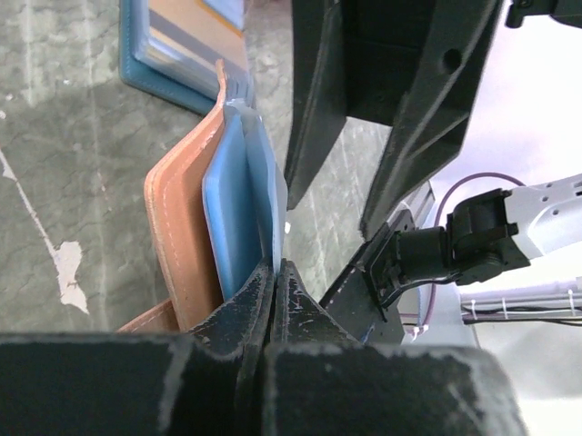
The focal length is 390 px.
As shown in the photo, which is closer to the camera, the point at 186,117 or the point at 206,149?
the point at 206,149

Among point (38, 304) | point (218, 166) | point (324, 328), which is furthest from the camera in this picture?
point (38, 304)

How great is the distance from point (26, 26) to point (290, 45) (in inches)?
10.04

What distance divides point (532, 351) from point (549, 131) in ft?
1.96

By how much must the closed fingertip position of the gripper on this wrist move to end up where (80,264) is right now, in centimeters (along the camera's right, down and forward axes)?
(-9.2, 0.3, 3.0)

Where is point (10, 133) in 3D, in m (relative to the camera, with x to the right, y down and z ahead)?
(-0.118, -0.035, 0.166)

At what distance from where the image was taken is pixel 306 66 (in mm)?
180

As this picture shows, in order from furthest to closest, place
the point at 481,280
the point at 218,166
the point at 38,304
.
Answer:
the point at 481,280
the point at 38,304
the point at 218,166

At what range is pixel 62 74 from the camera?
0.622ft

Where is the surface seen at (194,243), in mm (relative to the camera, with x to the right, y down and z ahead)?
(-31, 8, 126)

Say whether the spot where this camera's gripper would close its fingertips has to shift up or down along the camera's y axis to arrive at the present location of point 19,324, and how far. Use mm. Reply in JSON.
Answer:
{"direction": "down", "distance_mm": 24}

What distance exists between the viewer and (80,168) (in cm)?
18.8

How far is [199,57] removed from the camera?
9.82 inches

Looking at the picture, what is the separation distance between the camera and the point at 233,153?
0.427 ft

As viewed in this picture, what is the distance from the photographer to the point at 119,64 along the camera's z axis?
0.22 meters

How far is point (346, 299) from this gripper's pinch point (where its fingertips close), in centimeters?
24.5

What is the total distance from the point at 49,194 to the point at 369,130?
430mm

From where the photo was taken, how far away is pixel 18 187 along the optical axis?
16.4 centimetres

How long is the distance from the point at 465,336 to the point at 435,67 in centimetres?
71.0

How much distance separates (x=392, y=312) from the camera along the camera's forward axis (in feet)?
1.49

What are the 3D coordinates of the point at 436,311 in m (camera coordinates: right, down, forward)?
(0.235, 0.150, 0.624)

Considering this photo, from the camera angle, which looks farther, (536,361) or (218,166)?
(536,361)

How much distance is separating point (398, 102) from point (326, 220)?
18.3 centimetres

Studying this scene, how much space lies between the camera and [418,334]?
20.83 inches

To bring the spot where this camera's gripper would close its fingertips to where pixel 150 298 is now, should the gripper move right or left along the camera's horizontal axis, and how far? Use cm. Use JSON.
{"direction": "left", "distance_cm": 6.9}

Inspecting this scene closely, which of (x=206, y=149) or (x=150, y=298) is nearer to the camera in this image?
(x=206, y=149)

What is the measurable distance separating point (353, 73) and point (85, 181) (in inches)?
5.77
